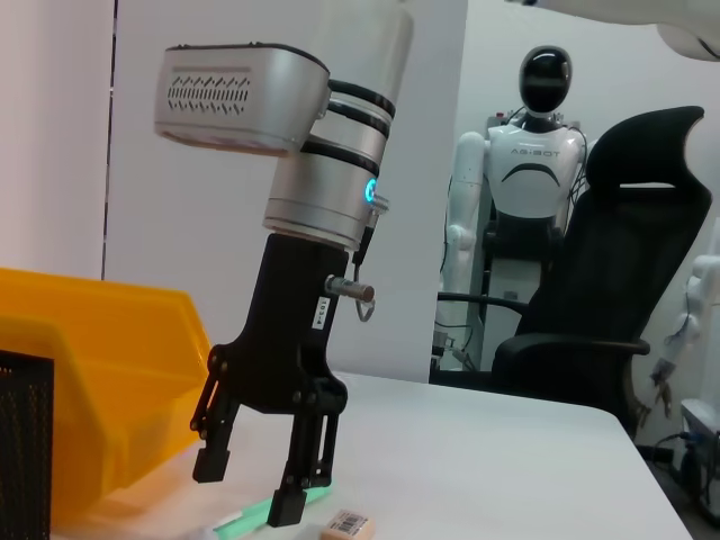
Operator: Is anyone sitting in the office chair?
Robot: No, the office chair is empty.
Operator: Check if pixel (492, 249) is closer to camera than the spot at (242, 520). True or false?
Robot: false
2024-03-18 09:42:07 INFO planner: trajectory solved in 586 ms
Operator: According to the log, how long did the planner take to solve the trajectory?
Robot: 586 ms
Operator: Tell me the depth offset from pixel (563, 290) to pixel (455, 182). In feet, please. Answer in a sentence.
Robot: Pixel (455, 182) sits deeper in the scene than pixel (563, 290), by 1.7 feet.
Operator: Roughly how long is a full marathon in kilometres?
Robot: About 42 kilometres
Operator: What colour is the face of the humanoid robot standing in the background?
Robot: Glossy black.
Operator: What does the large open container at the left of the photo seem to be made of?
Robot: It seems to be made of plastic.
